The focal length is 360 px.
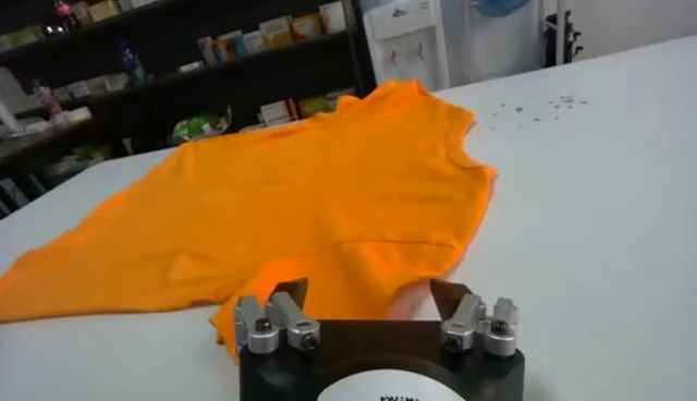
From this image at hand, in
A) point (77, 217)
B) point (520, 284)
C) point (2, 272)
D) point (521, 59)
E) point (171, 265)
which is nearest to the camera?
point (520, 284)

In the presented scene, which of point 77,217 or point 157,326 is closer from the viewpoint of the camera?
point 157,326

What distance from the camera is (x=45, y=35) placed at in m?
1.856

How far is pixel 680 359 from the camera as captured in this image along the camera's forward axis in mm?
165

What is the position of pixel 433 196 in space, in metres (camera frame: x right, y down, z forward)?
(0.075, -0.005, 0.330)

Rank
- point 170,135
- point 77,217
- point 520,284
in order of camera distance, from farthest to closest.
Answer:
1. point 170,135
2. point 77,217
3. point 520,284

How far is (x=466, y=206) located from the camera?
0.996 ft

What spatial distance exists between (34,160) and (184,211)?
8.551ft

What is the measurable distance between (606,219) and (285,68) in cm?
188.6

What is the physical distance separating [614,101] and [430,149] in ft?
0.703

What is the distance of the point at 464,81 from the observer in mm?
1784

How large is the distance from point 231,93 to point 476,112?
1.839 meters

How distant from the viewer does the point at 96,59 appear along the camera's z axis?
6.765 feet

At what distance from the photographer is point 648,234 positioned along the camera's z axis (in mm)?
231

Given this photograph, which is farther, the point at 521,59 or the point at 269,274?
the point at 521,59

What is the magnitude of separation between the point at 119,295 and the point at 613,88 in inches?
23.21

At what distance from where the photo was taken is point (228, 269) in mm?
316

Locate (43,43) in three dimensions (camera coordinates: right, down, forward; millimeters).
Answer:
(-1590, -816, 1821)

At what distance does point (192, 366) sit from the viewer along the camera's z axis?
0.237 meters

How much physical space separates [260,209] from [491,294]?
26.3 cm

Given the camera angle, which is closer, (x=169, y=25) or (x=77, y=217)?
(x=77, y=217)

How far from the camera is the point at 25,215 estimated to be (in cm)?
61.9

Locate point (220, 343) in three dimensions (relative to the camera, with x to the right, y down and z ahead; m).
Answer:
(-0.092, 0.098, 0.246)
